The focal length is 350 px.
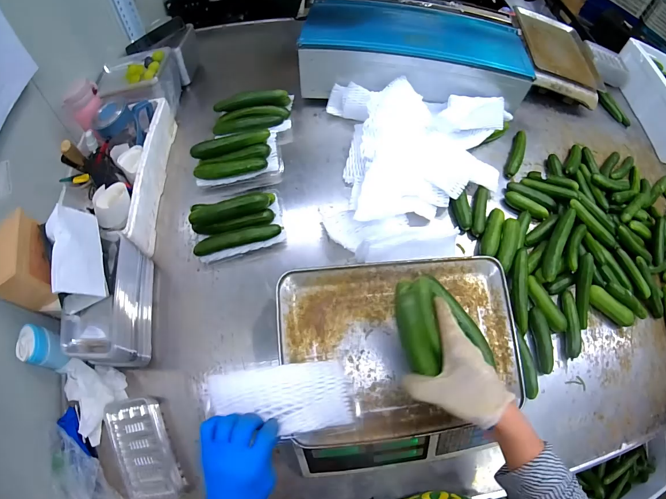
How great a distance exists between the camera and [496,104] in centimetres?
65.7

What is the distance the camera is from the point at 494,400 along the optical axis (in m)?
0.319

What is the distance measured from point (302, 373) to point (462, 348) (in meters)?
0.182

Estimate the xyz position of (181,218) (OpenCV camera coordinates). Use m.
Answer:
(-0.308, -0.064, 0.664)

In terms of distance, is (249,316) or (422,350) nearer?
(422,350)

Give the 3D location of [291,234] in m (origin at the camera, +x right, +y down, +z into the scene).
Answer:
(-0.076, -0.027, 0.643)

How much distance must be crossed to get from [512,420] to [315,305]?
0.292m

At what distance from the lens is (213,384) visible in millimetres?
379

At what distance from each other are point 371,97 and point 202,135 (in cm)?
42.2

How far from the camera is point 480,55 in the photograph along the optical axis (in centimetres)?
59.9

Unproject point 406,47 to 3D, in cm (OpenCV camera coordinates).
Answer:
(13.0, -40.5, 60.5)

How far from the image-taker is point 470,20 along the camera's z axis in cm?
64.3

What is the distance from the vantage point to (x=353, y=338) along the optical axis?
0.463 m

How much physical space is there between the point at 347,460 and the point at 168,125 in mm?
732

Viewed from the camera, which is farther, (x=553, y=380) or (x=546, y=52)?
(x=546, y=52)

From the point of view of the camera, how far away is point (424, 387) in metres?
0.332

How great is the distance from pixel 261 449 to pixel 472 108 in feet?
2.333

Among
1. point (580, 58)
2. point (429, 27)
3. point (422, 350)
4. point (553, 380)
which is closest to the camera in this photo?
point (422, 350)

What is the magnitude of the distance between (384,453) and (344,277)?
0.264 meters

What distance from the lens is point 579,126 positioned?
798 mm

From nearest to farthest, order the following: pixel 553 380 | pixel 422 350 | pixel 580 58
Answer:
pixel 422 350
pixel 553 380
pixel 580 58

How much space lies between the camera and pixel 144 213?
591 millimetres

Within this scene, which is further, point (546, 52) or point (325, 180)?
point (546, 52)
